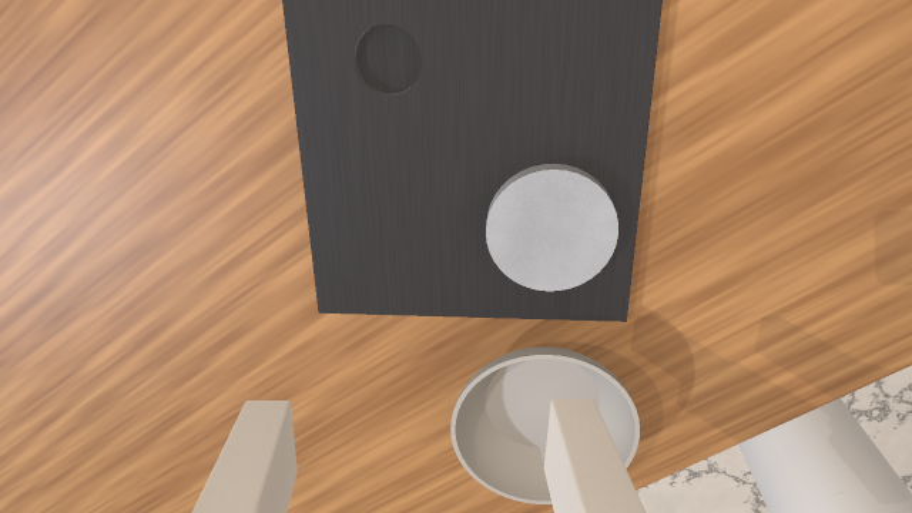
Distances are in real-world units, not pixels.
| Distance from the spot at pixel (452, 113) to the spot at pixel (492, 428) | 16cm |
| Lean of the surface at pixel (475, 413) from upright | 40° |
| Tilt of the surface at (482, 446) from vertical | 34° |
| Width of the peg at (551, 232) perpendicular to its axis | 5cm |
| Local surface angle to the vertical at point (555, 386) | 90° |
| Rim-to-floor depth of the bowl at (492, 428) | 2cm |
